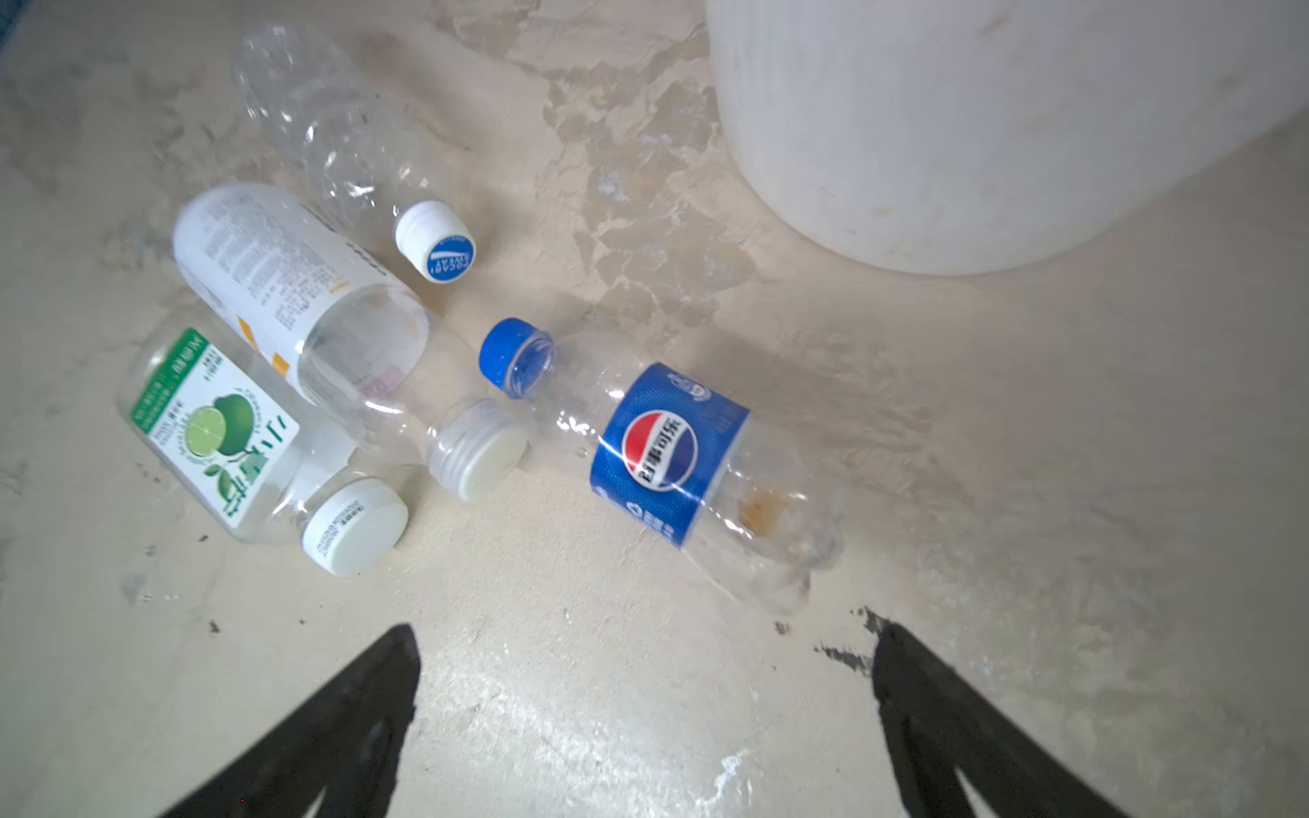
In terms of real-world dimensions, which object is larger, the white bottle at (324, 313) or the white cap at (356, 523)?
(A) the white bottle
(B) the white cap
=> A
In the picture, would the Pepsi bottle at (706, 472) be moved right or left to get to the white bottle at (324, 313)?
(A) left
(B) right
=> A
Is the white cap at (356, 523) found to the left or right of the Pepsi bottle at (706, 472) in this wrist-cam image?
(A) left
(B) right
=> A
In the image, to move the white cap at (356, 523) to the white bottle at (324, 313), is the direction down or up?
(A) up
(B) down
=> A
which way does the Pepsi bottle at (706, 472) move in the image to get to the white bottle at (324, 313), up or down?
(A) down
(B) up
=> B
